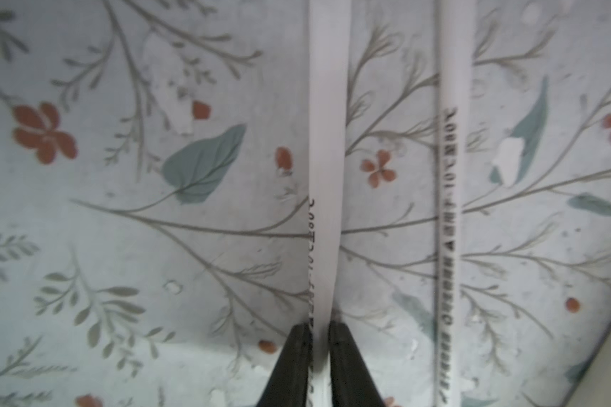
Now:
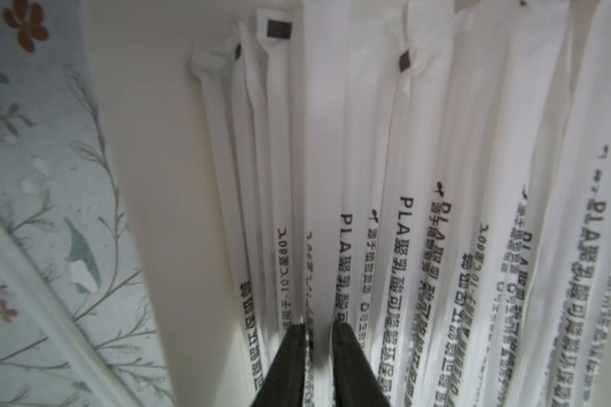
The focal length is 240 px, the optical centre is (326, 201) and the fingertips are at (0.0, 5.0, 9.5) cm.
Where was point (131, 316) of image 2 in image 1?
[526, 231]
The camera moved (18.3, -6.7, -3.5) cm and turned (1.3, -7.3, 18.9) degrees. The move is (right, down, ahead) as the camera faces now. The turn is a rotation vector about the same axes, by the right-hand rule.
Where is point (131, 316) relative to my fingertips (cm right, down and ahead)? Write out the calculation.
Match in image 1: (526, 231)
Lens distortion: small
Without the rotation = (526, 231) rotated by (-1.3, 7.3, -18.9) degrees = (584, 160)
Shift in x = 584 − 131 = 453 px
Pixels from centre = 584 − 326 = 258 px
Depth = (focal length × move right − pixels from centre × move ahead) / shift = (240 × 18.3 − 258 × (-3.5)) / 453 = (4392 − (-903)) / 453 = 5295 / 453 = 11.7 cm
Right of the camera ≈ -9.5 cm
Down from the camera ≈ 5.3 cm
Offset = (right, down, depth) − fingertips = (-9.5, 5.3, 11.7) − (0.0, 5.0, 9.5) = (-9.5, 0.3, 2.2) cm
Would closing now pinch that exact spot? no
